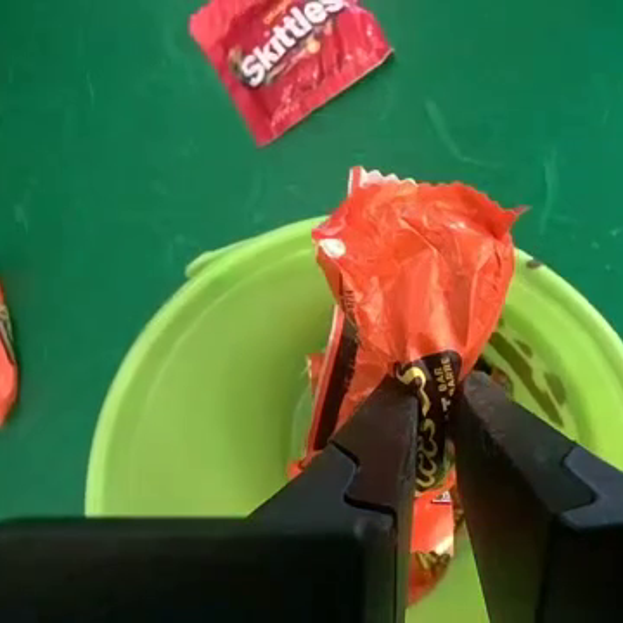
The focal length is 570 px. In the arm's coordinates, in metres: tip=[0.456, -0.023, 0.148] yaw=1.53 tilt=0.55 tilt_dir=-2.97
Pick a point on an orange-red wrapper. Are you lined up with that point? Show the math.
Orange-red wrapper: pixel (421, 279)
Spot straight below the gripper: (457, 407)
Gap right in the image ~ -0.004 m
Gap up in the image ~ 0.024 m
Image right, in the arm's axes = (cos(yaw), sin(yaw)) = (cos(1.53), sin(1.53)) = (0.041, 0.999)
Image up, in the arm's axes = (-sin(yaw), cos(yaw)) = (-0.999, 0.041)
Move = gap right * image right + gap up * image up = -0.004 * (0.041, 0.999) + 0.024 * (-0.999, 0.041) = (-0.024, -0.003) m
Goal = tip + move = (0.456, -0.023) + (-0.024, -0.003) = (0.432, -0.026) m
Length of the move = sqrt((-0.024)**2 + (-0.003)**2) = 0.024 m
Lined up (within 0.02 m)? 0.024 >= 0.02, so no
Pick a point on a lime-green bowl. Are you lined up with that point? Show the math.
Lime-green bowl: pixel (189, 435)
Spot straight below the gripper: (457, 407)
Gap right in the image ~ -0.082 m
Gap up in the image ~ -0.008 m
Image right, in the arm's axes = (cos(yaw), sin(yaw)) = (cos(1.53), sin(1.53)) = (0.041, 0.999)
Image up, in the arm's axes = (-sin(yaw), cos(yaw)) = (-0.999, 0.041)
Move = gap right * image right + gap up * image up = -0.082 * (0.041, 0.999) + (-0.008) * (-0.999, 0.041) = (0.005, -0.082) m
Goal = tip + move = (0.456, -0.023) + (0.005, -0.082) = (0.461, -0.105) m
Length of the move = sqrt(0.005**2 + (-0.082)**2) = 0.082 m
Lined up (within 0.02 m)? 0.082 >= 0.02, so no
